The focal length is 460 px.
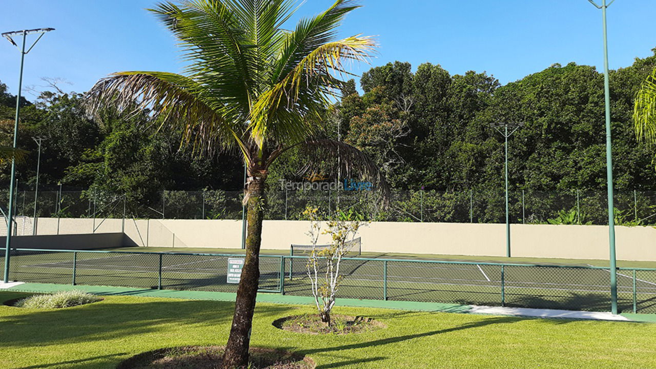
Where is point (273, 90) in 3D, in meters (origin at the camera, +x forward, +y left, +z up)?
(5.84, 0.69, 1.19)

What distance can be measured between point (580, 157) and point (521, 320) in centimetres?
2894

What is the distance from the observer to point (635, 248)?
1014 inches

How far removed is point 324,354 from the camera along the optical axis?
691cm

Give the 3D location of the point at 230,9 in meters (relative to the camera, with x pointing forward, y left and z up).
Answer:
(6.41, 1.35, 2.44)

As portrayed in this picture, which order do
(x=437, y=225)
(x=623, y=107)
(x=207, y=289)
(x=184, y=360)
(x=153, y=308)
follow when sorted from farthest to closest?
(x=623, y=107) → (x=437, y=225) → (x=207, y=289) → (x=153, y=308) → (x=184, y=360)

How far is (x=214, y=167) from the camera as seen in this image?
1806 inches

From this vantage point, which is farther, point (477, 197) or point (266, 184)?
point (266, 184)

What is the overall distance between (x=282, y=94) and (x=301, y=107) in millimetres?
600

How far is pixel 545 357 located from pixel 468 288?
7.40 metres

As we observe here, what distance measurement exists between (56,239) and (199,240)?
9.36 meters

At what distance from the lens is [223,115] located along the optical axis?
22.2 feet

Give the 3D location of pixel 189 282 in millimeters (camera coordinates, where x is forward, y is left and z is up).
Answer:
(15148, 4550, -3233)

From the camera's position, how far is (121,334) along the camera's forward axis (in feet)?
26.5

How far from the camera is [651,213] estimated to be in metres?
27.2

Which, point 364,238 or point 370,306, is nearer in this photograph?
point 370,306

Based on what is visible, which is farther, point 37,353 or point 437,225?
point 437,225

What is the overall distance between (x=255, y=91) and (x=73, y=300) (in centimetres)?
773

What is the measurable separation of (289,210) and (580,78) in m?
25.8

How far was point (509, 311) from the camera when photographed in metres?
10.4

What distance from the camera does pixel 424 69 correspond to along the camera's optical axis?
42.7m

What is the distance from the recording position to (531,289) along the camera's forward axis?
1402 centimetres

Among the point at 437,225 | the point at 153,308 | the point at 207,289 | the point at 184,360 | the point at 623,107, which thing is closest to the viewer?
the point at 184,360
